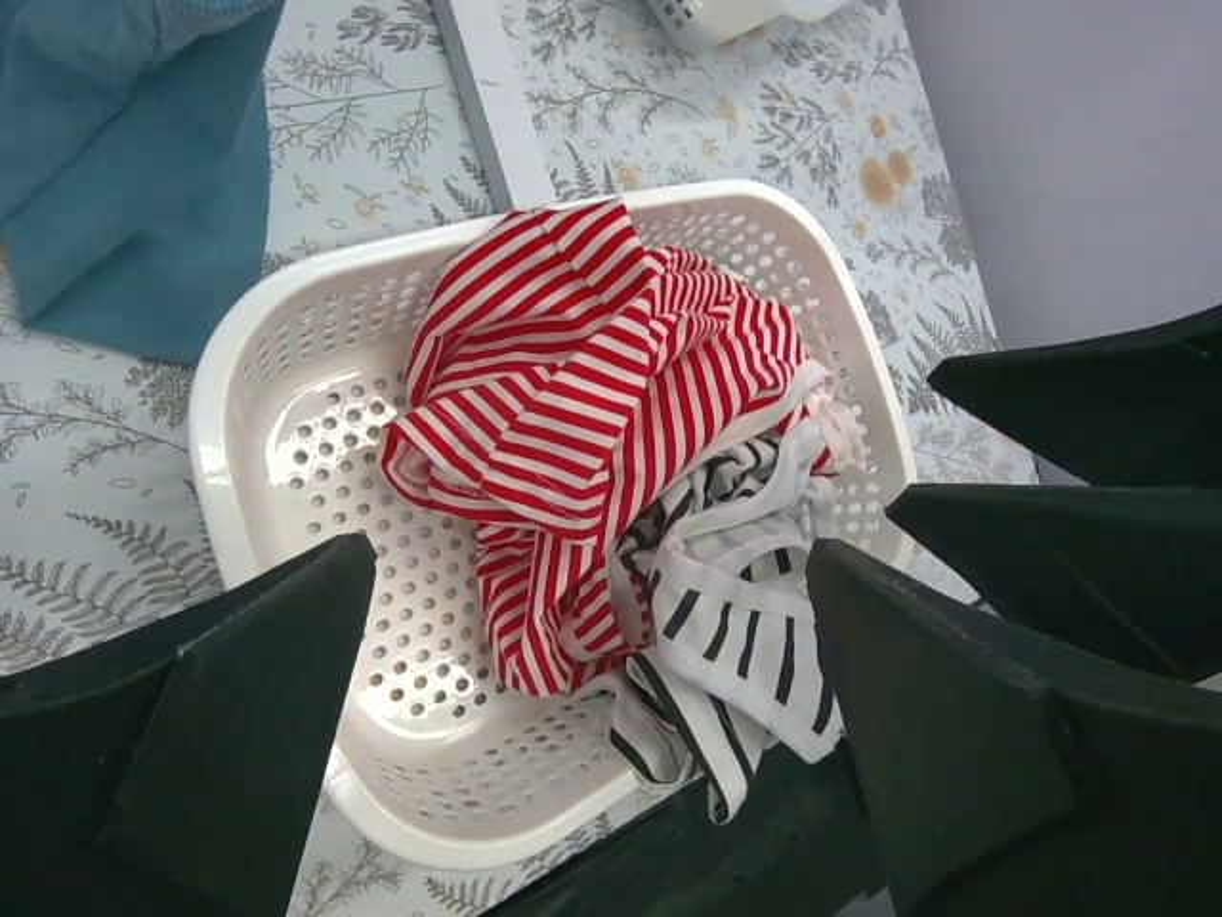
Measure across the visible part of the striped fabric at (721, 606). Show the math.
Actual size ≈ 15.6 cm
Opposite edges: (718, 455), (727, 818)
Apparent size = √((727 - 718)² + (818 - 455)²) = 363 px
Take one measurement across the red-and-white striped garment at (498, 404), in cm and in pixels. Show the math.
Actual size ≈ 12.6 cm
Opposite edges: (411, 353), (654, 497)
Apparent size = √((654 - 411)² + (497 - 353)²) = 282 px
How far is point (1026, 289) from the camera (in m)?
0.683
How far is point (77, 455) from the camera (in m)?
0.297
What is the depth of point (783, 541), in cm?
31.2
